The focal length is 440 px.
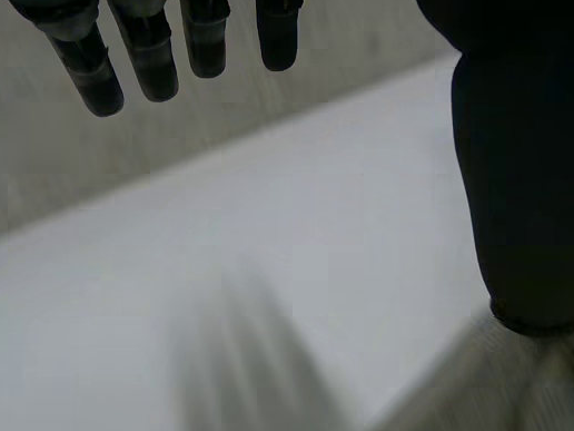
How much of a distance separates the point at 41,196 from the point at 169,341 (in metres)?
0.386

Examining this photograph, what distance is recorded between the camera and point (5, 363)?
460 mm

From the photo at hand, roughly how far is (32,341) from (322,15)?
2.037ft

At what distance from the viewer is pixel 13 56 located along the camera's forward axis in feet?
1.975

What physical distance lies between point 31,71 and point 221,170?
0.295 meters

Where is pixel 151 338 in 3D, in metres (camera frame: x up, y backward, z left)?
(-0.130, -0.458, 0.143)

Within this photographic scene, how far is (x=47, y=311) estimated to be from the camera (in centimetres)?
51.4

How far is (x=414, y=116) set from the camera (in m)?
0.690

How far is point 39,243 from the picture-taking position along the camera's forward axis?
63.5 cm

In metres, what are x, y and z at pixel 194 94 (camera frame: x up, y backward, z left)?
(0.192, -0.700, 0.147)

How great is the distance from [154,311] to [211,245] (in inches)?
4.34

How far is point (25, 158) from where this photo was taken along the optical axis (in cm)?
65.7

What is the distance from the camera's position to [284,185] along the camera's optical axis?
62.4cm

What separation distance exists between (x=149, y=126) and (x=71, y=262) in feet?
0.798

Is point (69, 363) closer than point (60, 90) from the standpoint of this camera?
Yes

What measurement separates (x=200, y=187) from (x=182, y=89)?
161mm

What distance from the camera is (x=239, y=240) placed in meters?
0.551

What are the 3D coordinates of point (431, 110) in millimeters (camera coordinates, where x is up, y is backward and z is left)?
(164, -687, -226)

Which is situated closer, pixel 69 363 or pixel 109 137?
pixel 69 363

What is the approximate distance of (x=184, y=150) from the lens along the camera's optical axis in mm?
729
